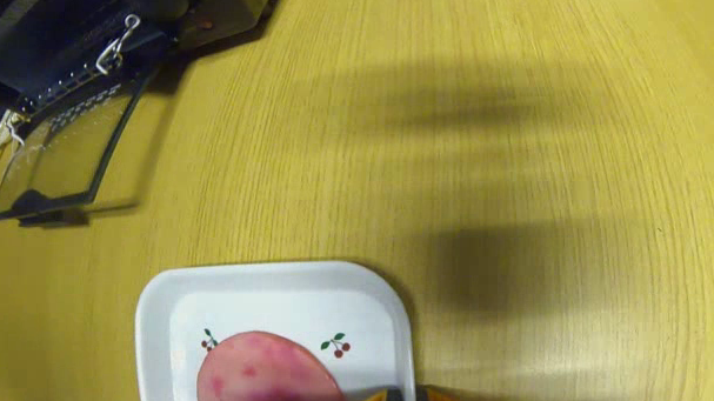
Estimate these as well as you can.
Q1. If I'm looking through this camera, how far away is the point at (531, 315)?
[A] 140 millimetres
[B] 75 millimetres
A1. A

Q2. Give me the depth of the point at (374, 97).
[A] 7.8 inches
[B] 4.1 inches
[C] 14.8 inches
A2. A

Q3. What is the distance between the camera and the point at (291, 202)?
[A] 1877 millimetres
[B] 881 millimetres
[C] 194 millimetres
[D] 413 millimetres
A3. C

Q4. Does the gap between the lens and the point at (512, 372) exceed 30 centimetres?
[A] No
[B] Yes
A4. A

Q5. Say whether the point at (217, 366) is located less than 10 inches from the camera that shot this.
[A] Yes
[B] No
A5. A

